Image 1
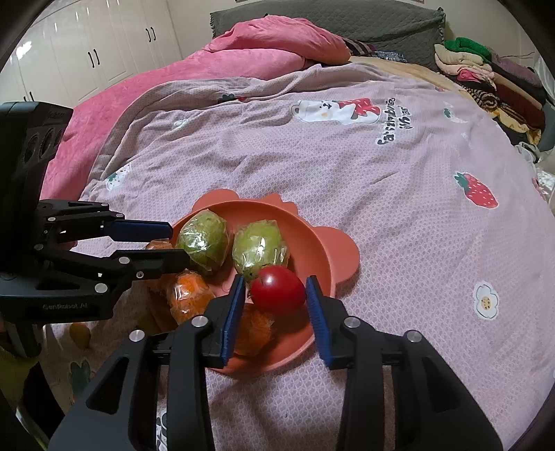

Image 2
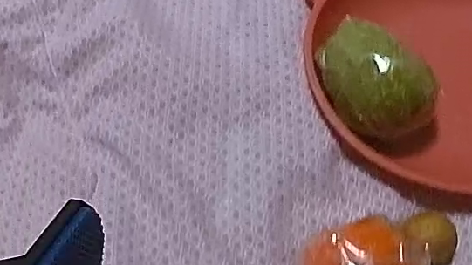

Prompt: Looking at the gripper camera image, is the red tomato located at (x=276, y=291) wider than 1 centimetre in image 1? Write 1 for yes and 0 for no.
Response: 1

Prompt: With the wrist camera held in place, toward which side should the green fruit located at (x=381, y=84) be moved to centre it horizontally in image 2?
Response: left

